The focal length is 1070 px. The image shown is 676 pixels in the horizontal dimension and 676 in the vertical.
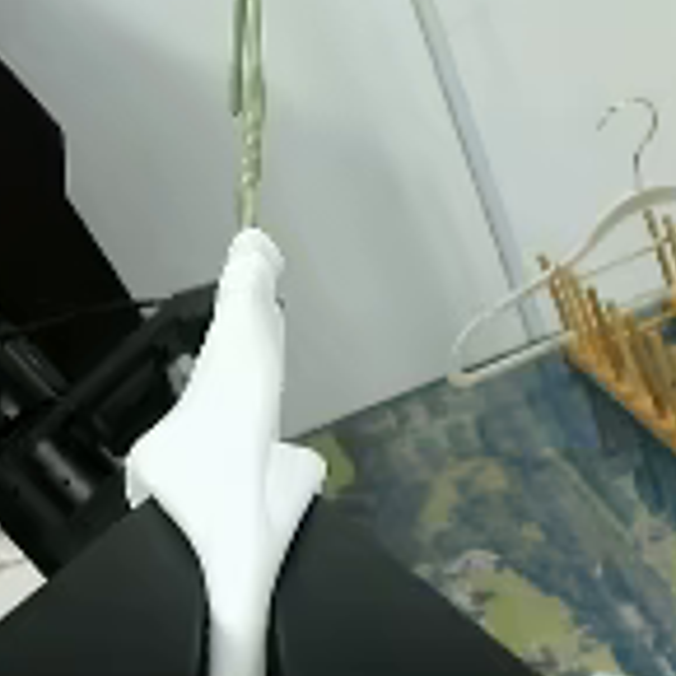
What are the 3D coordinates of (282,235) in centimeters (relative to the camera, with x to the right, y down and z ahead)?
(-7.1, -13.1, 135.9)

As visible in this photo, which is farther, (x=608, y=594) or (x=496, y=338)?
(x=496, y=338)

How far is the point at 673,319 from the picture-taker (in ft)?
3.96

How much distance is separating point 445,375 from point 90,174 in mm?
517

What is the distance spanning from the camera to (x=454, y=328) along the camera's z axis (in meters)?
1.38

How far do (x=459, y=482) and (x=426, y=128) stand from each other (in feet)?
1.51

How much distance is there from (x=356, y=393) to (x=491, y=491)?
0.41 meters

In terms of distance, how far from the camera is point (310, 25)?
127.5 centimetres

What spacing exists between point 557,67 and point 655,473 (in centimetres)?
54.8

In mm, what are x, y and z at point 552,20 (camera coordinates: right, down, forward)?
(245, -365, 1265)

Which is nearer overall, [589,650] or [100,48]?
[589,650]

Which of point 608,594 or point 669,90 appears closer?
point 608,594

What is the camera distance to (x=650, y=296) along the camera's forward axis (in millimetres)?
1261

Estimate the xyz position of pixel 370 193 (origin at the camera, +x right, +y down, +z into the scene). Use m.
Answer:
(0.040, -0.180, 1.339)

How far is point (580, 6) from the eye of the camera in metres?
1.26

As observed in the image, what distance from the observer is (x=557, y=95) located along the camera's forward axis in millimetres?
1291

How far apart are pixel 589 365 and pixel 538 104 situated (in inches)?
13.31

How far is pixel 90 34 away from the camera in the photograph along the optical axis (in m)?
1.29

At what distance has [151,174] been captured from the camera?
134.1 centimetres

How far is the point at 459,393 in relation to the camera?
1283mm

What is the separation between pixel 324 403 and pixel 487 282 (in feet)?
0.87
